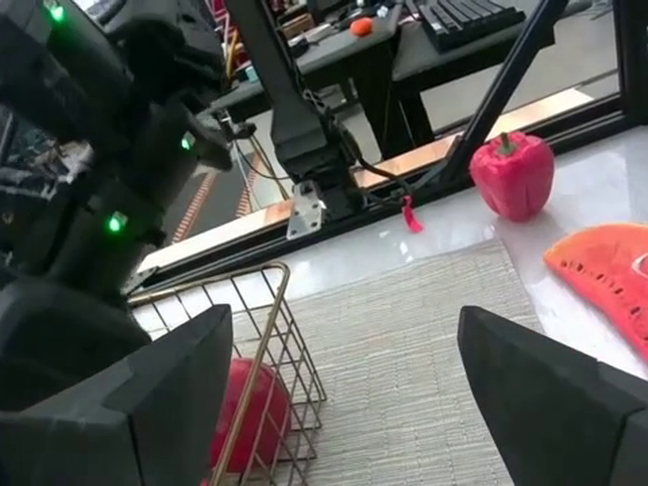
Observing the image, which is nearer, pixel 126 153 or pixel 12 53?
pixel 12 53

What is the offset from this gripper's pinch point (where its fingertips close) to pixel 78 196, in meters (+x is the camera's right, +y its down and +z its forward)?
(-0.132, -0.044, 0.109)

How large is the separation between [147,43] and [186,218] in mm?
3261

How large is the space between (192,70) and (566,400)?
255 millimetres

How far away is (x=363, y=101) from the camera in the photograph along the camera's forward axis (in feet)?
3.005

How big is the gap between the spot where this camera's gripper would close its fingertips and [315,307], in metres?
0.357

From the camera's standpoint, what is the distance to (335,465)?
1.006ft

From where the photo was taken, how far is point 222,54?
0.274 m

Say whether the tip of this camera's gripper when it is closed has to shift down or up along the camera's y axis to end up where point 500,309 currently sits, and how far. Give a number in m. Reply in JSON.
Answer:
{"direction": "down", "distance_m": 0.035}

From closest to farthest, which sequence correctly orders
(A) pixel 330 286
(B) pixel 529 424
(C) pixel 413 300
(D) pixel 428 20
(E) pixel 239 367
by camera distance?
1. (B) pixel 529 424
2. (E) pixel 239 367
3. (C) pixel 413 300
4. (A) pixel 330 286
5. (D) pixel 428 20

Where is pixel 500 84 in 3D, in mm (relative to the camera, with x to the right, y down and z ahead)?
(188, -170, 474)

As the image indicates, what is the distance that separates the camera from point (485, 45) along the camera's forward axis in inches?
31.70

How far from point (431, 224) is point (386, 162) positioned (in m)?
0.199

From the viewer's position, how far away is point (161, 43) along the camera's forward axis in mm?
239

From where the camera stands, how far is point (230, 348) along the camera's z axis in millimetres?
102

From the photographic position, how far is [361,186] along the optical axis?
58.9 centimetres

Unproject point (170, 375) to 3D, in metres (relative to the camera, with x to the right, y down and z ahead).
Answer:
(-0.025, 0.021, 0.069)

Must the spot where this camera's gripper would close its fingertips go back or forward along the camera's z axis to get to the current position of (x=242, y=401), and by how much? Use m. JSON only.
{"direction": "forward", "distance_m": 0.123}

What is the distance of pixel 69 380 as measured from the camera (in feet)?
0.666

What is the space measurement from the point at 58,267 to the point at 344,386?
0.236m

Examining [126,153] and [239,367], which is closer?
[126,153]

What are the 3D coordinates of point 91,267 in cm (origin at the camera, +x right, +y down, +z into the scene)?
(-12.0, 1.3, 22.0)

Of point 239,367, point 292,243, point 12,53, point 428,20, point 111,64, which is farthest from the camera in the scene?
point 428,20

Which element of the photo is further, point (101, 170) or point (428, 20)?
point (428, 20)

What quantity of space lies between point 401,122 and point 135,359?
933 mm

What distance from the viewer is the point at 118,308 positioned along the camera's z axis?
0.226 metres

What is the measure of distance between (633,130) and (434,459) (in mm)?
433
